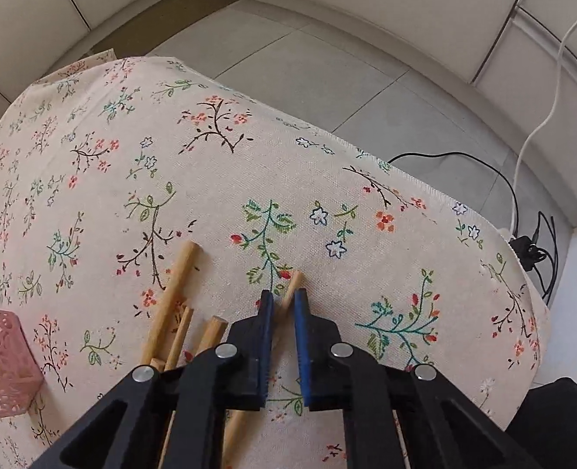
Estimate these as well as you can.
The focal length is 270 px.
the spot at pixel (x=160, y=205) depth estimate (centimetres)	14.4
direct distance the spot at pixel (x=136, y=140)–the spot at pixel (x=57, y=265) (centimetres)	10.7
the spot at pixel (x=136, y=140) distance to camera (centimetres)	15.9
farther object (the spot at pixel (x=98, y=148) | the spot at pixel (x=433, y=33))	spot at pixel (x=433, y=33)
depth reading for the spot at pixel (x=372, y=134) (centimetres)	45.1
